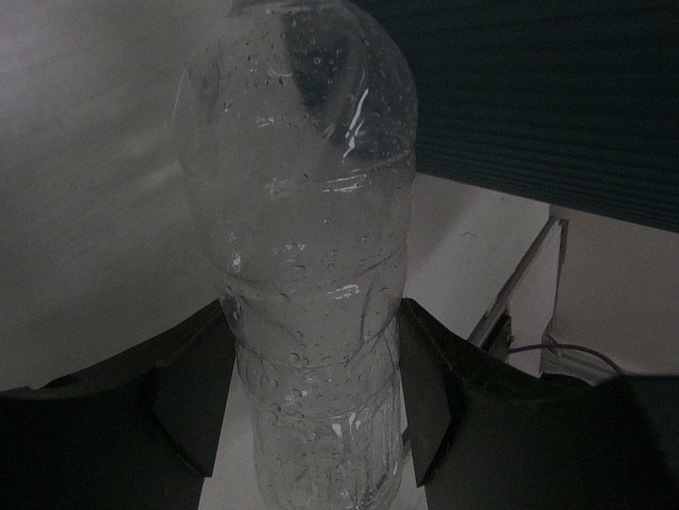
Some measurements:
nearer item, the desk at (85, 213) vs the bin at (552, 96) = bin
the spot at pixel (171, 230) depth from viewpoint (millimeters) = 180
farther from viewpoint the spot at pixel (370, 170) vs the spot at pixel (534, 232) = spot at pixel (534, 232)
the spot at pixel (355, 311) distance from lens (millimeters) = 139
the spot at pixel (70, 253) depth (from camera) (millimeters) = 152
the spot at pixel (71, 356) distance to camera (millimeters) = 162
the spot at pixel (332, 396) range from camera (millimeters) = 142
